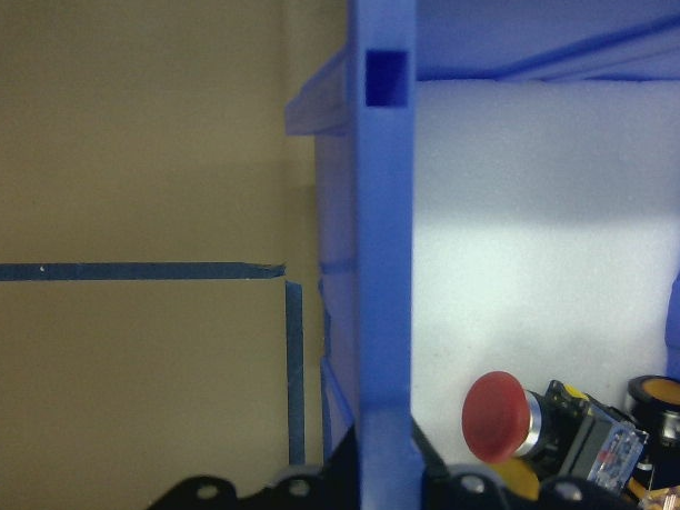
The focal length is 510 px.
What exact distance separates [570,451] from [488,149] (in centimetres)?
16.3

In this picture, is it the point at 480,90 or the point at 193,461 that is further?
the point at 193,461

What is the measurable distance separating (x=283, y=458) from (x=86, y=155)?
216 millimetres

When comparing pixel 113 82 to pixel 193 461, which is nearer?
pixel 113 82

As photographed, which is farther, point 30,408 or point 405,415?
point 30,408

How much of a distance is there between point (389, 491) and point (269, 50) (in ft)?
0.802

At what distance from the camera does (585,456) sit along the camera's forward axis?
255 millimetres

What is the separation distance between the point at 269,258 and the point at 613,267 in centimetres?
20.7

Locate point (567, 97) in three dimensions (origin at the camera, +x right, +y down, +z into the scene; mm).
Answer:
(123, -86, 277)

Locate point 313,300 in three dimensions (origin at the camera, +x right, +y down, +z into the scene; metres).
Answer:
(-0.016, 0.028, 0.311)

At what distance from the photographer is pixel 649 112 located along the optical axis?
0.949ft

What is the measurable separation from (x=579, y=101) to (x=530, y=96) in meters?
0.030

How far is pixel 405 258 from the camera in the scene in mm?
104

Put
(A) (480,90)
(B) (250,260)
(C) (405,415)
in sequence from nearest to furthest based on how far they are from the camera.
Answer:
1. (C) (405,415)
2. (A) (480,90)
3. (B) (250,260)

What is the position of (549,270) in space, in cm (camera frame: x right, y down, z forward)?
(12.3, 0.9, 30.0)

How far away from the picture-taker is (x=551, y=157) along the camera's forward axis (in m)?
0.284

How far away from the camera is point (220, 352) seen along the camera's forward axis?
0.311 meters

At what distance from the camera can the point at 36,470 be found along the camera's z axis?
0.312 m

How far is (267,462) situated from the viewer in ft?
1.066

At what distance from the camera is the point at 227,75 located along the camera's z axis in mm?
286

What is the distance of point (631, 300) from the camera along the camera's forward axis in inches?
12.43

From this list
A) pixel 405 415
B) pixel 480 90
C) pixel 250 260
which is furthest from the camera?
pixel 250 260

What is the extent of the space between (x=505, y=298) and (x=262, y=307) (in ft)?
0.470
